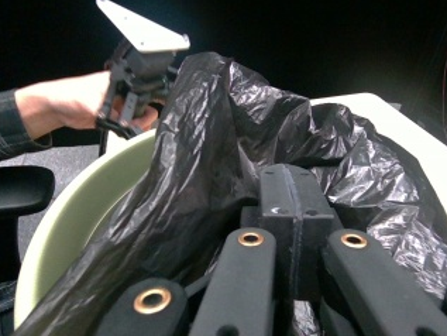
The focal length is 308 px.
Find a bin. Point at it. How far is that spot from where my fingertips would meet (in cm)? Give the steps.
Where the fingertips would meet: pixel (277, 184), depth ≈ 11.2 cm
Bin: pixel (87, 202), depth ≈ 18.2 cm
Forward = object depth - fingertip depth = 18.2 - 11.2 = 7.0 cm
Right of the fingertips ≈ -10.7 cm
Down from the fingertips ≈ 1.5 cm
Total distance = sqrt(forward^2 + right^2 + down^2) = sqrt(7.0^2 + (-10.7)^2 + 1.5^2) = 12.9 cm
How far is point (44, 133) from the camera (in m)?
0.397
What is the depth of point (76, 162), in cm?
153.5
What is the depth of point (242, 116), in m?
0.164
